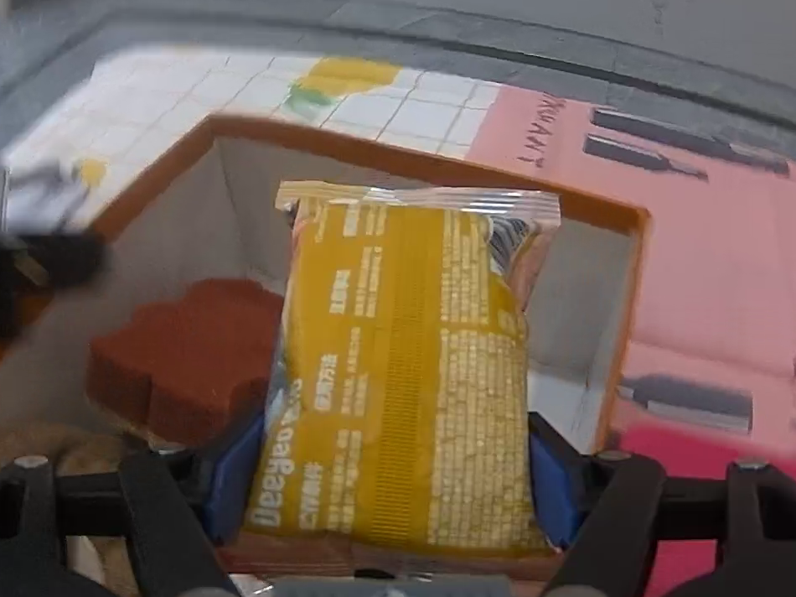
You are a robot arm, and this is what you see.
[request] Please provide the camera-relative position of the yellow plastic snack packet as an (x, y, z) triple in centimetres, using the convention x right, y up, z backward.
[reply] (0.2, -1.9, -12.3)
